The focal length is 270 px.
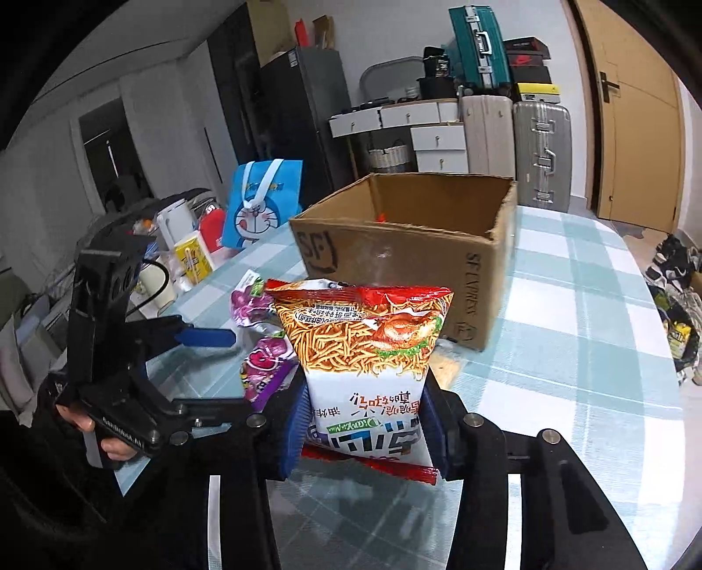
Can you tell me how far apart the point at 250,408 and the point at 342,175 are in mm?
2166

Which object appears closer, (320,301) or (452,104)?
(320,301)

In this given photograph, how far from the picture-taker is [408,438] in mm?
104

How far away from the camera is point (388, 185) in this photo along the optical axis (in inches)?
13.06

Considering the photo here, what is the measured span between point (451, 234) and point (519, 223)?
301mm

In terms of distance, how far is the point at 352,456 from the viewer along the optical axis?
11.3 cm

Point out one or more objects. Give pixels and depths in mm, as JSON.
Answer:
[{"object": "upside-down noodle-snack bag", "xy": [366, 350], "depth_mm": 99}, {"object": "open cardboard box", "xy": [407, 245], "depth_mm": 182}, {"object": "checked tablecloth", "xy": [570, 333], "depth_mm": 191}]

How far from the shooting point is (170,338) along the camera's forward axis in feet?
0.65

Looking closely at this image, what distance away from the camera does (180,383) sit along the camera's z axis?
244 millimetres

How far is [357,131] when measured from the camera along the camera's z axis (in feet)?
5.21

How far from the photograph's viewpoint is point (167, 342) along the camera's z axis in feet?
0.64

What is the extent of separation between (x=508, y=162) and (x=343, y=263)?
154.4 centimetres

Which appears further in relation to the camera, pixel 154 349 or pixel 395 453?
pixel 154 349

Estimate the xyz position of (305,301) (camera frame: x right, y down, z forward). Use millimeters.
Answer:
(-25, -1, 112)

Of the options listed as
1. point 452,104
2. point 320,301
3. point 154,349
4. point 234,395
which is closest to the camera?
point 320,301

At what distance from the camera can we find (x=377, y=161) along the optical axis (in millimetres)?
1685

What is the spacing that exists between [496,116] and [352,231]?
1540 millimetres

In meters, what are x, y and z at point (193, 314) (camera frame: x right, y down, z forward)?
(-0.265, 0.016, 0.358)
